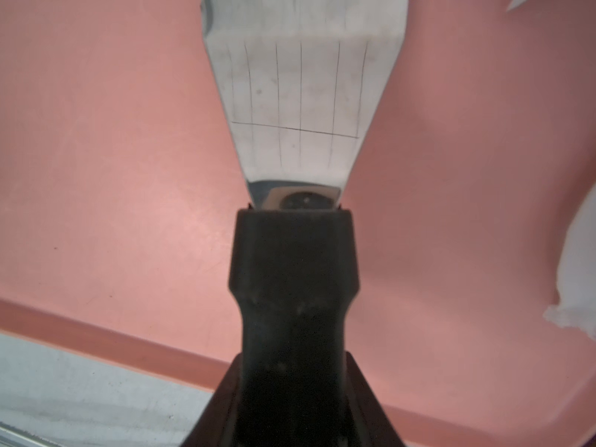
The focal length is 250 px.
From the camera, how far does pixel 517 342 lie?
0.416 feet

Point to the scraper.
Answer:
(294, 271)

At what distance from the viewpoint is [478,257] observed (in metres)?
0.11

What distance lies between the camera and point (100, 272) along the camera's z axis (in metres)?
0.13

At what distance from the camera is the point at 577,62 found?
0.289ft

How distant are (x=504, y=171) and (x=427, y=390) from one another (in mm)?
115

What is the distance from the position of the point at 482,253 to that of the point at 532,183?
0.03 m

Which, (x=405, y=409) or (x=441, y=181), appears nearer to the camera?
(x=441, y=181)

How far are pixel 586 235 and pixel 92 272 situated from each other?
9.04 inches

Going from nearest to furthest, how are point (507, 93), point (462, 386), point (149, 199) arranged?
point (507, 93), point (149, 199), point (462, 386)

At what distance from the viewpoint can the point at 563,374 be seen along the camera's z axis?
131 mm

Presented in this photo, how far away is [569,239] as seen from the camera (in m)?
0.11

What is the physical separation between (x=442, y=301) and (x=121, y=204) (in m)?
0.16

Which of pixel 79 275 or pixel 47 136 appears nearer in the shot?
pixel 47 136

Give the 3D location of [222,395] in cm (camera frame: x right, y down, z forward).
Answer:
(-2.2, 4.6, 7.1)

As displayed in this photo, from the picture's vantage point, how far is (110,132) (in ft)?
0.34

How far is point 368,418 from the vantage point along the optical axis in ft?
0.21

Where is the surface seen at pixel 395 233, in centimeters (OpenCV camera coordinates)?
(4.3, 0.4, 11.3)
